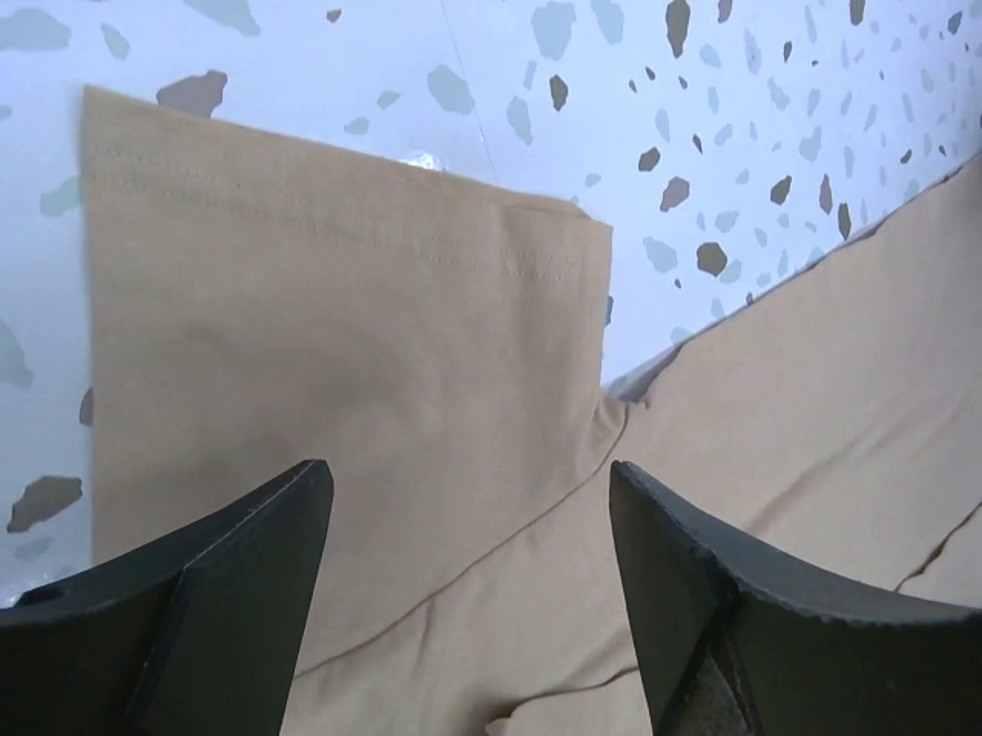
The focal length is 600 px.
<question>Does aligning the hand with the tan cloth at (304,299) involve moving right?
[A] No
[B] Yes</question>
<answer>[A]</answer>
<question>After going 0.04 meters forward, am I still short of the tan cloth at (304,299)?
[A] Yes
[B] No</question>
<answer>[A]</answer>
